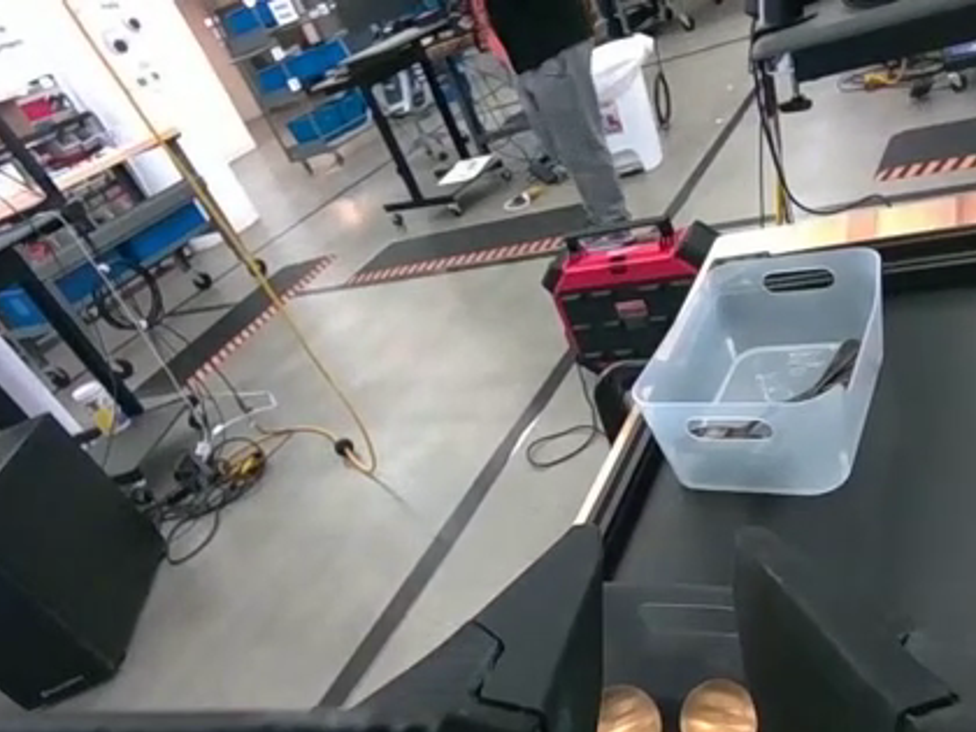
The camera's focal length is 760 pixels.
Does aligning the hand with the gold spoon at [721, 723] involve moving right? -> Yes.
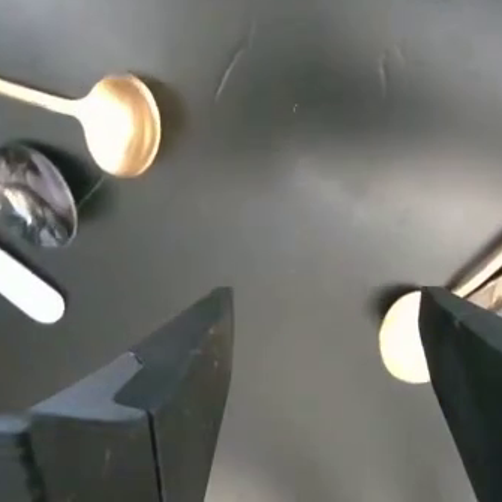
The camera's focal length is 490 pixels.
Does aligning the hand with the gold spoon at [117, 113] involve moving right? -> No.
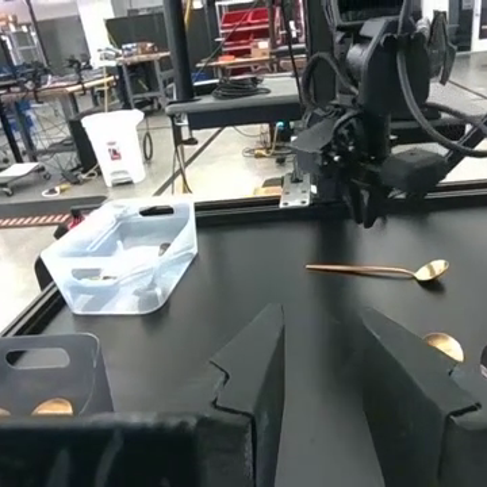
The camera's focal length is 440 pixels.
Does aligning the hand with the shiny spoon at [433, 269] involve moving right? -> Yes.
